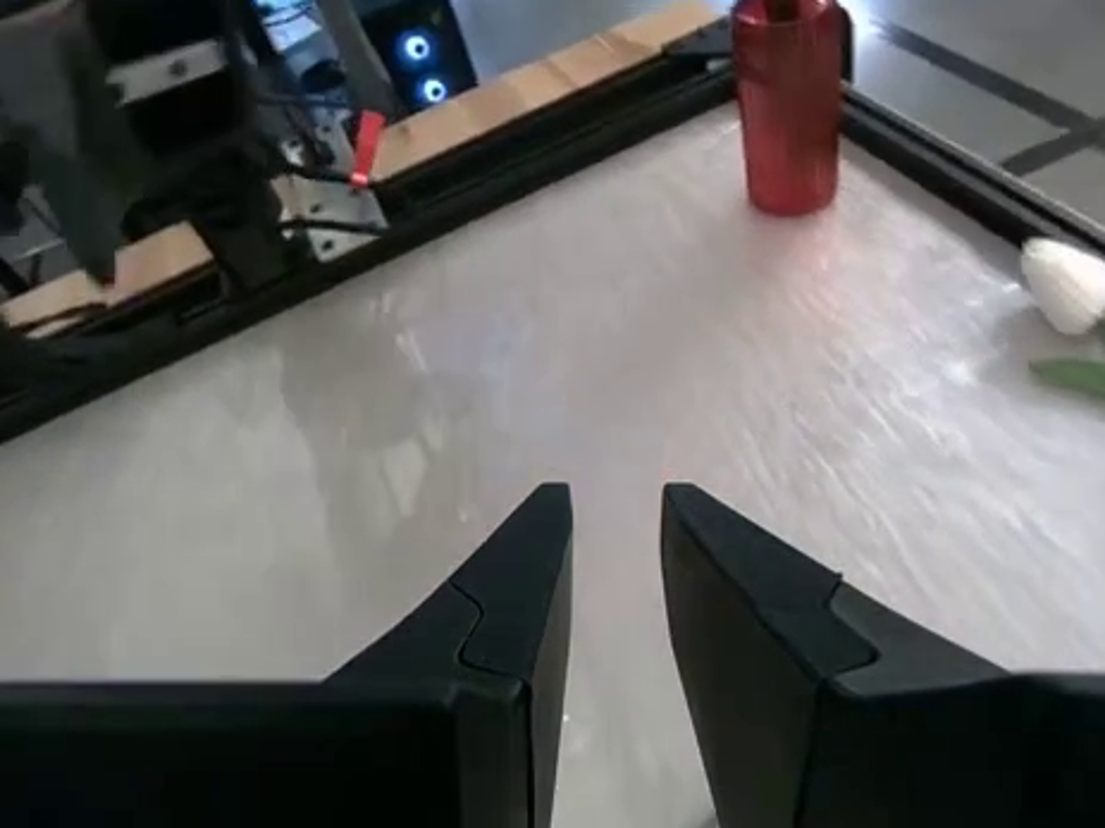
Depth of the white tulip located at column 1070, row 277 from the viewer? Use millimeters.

329 millimeters.

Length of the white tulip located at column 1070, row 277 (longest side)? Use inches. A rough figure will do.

Roughly 2 inches.

